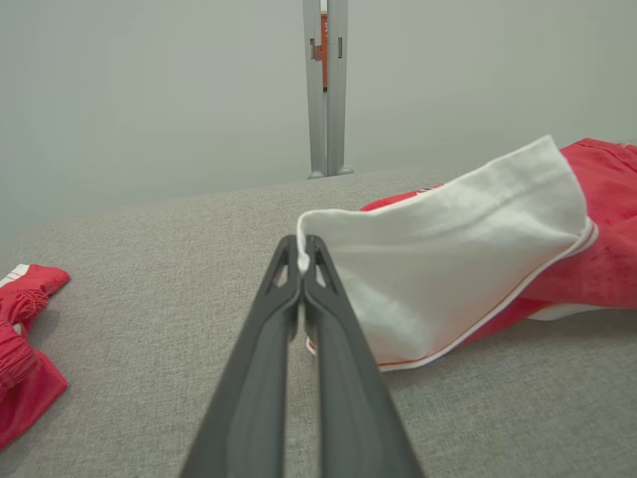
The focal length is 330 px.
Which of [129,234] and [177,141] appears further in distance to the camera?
[177,141]

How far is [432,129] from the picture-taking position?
0.745m

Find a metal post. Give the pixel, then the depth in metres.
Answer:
(326, 86), 0.640 metres

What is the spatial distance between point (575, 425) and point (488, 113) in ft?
2.444

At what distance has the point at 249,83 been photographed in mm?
595

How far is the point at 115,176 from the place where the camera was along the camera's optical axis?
62.5 cm

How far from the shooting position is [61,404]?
0.573ft

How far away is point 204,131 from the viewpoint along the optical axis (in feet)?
2.043

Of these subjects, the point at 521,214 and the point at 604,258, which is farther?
the point at 604,258

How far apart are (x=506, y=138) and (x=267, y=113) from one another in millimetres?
579

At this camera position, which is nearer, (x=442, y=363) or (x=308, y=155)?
(x=442, y=363)

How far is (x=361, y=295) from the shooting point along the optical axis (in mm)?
128

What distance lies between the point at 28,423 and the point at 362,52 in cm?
69.4

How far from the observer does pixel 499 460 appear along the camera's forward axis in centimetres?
15.7

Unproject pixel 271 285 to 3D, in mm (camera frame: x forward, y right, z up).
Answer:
(84, -12, -12)

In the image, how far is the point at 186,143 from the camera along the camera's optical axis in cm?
62.7

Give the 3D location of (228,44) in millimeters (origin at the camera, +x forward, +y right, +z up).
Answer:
(550, -159, 348)

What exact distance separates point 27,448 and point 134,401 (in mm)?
58
